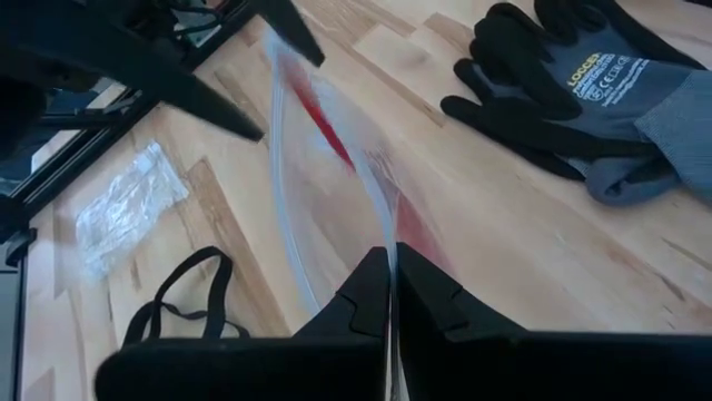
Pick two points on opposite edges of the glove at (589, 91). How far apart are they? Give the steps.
Physical size ≈ 18.4 cm
Edge pixels: (477, 26), (691, 150)
Size in pixels = √((691 - 477)² + (150 - 26)²) = 247 px
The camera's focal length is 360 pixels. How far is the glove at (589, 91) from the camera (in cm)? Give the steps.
Depth = focal length × physical size / size in pixels = 360 × 18.4 / 247 = 26.8 cm
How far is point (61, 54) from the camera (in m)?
0.092
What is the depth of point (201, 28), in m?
0.558
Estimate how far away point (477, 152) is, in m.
0.296
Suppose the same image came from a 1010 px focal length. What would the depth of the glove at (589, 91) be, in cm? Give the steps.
Depth = focal length × physical size / size in pixels = 1010 × 18.4 / 247 = 75.2 cm
